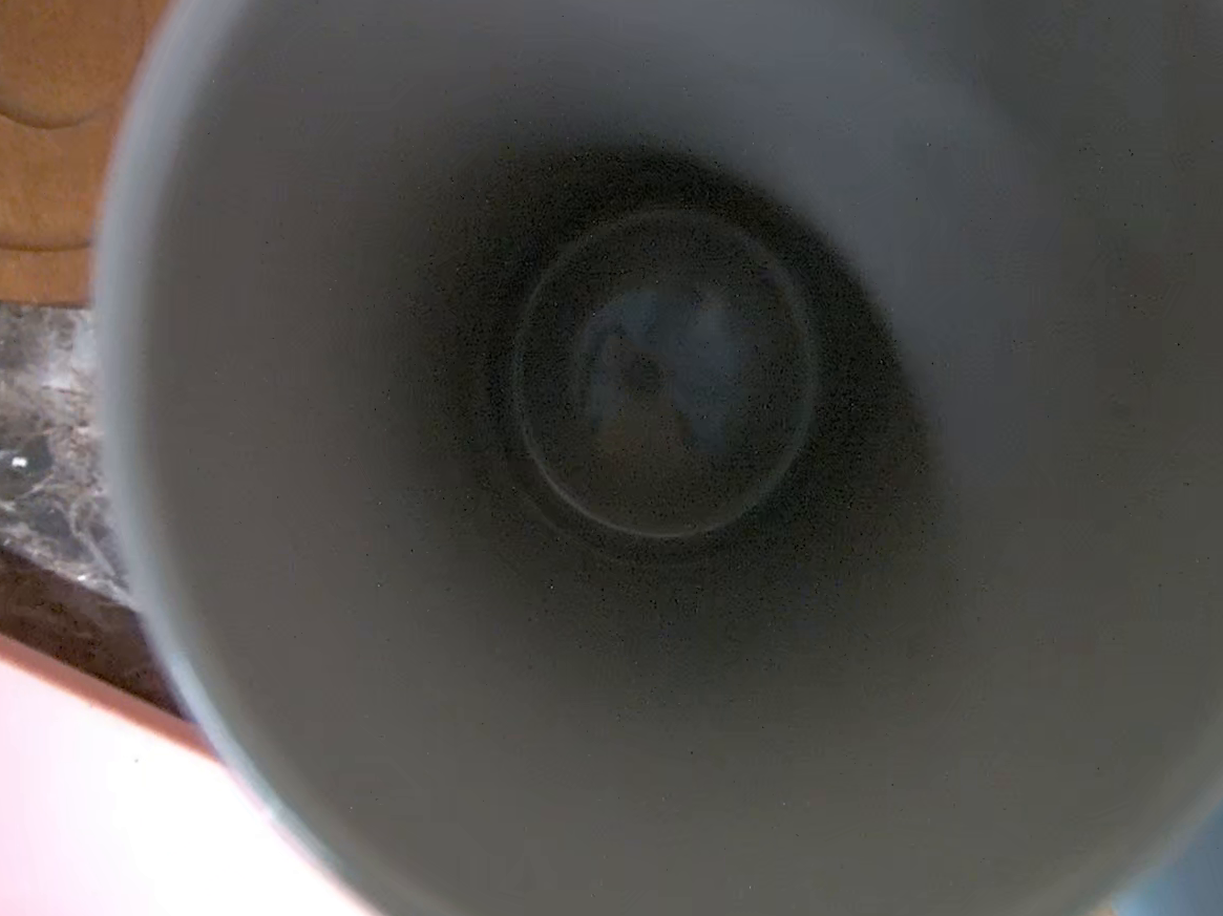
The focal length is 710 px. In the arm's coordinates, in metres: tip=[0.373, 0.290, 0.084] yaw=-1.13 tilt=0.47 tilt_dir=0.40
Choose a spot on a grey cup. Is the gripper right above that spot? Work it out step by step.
Grey cup: at (745, 771)
Going straight down, the gripper lands at: (643, 641)
Offset right in the image ≈ 0.008 m
Offset up in the image ≈ 0.019 m (as if seen from straight overhead; perspective puts the point's pixel below the landing spot)
Image right, in the arm's axes = (cos(yaw), sin(yaw)) = (cos(-1.13), sin(-1.13)) = (0.427, -0.904)
Image up, in the arm's axes = (-sin(yaw), cos(yaw)) = (0.904, 0.427)
Move = offset right * image right + offset up * image up = 0.008 * (0.427, -0.904) + 0.019 * (0.904, 0.427) = (0.021, 0.001) m
New position = tip + move = (0.373, 0.290) + (0.021, 0.001) = (0.394, 0.291) m
Distance to move = sqrt(0.021^2 + 0.001^2) = 0.021 m
Lined up (within 0.02 m)? 0.021 >= 0.02, so no
